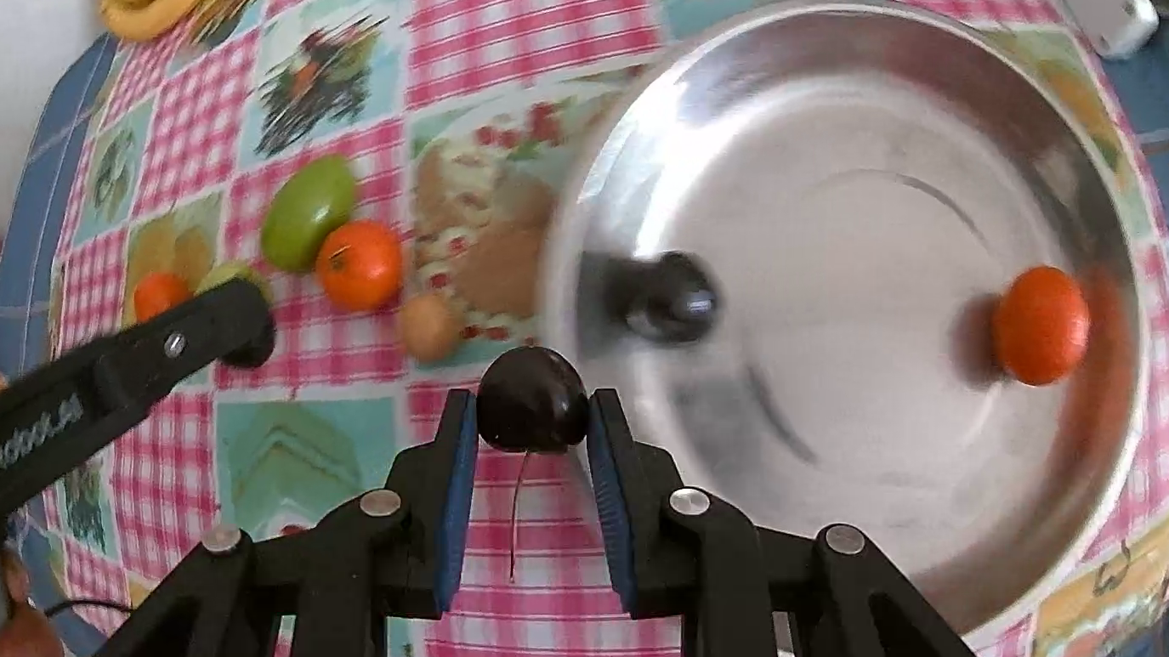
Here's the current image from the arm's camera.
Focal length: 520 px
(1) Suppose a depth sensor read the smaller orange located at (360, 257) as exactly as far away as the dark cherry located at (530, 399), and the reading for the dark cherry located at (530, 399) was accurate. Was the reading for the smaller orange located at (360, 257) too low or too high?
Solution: too low
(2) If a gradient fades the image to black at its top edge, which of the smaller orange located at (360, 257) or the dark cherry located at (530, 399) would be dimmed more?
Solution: the smaller orange
